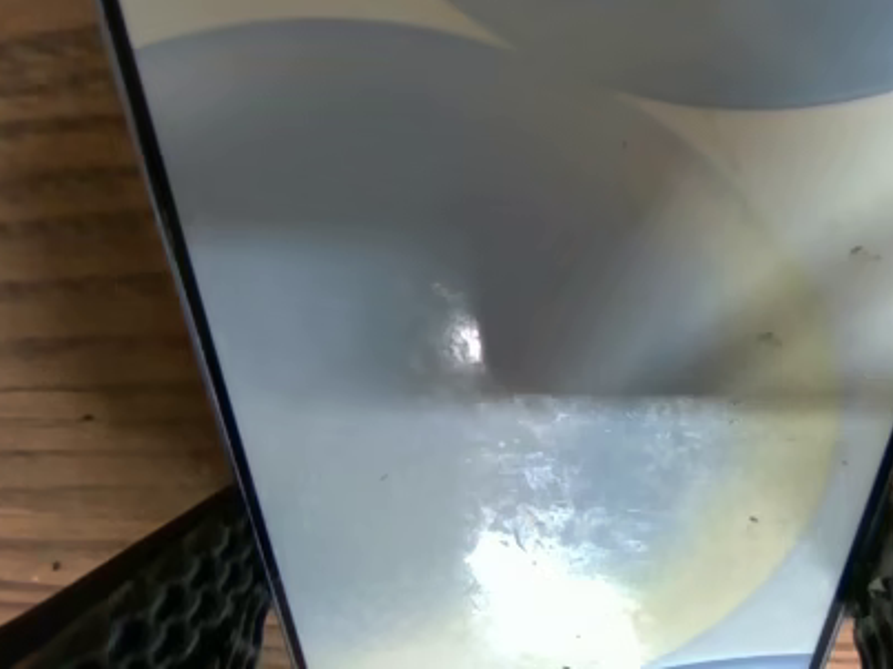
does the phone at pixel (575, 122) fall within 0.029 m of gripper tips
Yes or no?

no

